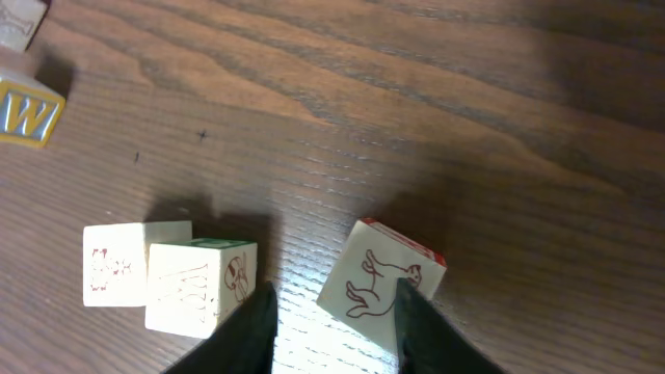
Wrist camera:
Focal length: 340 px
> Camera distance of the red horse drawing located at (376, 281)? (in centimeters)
10.6 cm
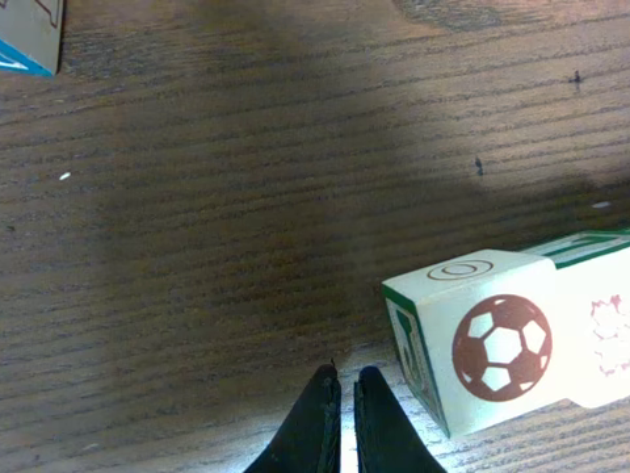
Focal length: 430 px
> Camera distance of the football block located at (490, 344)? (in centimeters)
8.0 cm
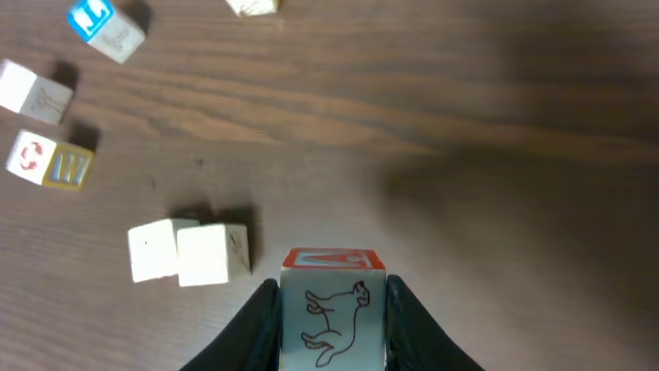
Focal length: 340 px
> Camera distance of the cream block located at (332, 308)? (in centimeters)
8.6 cm
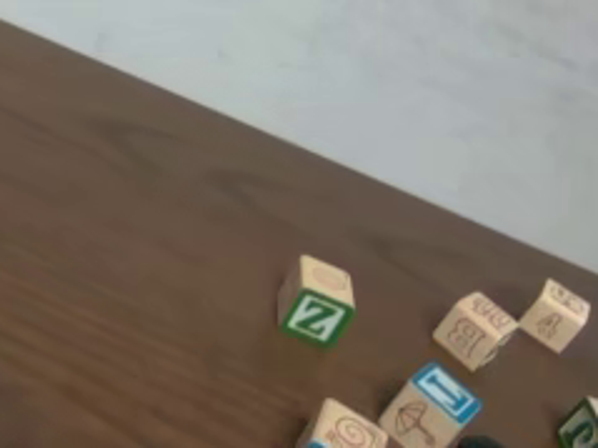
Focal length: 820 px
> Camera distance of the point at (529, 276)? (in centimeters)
63.6 cm
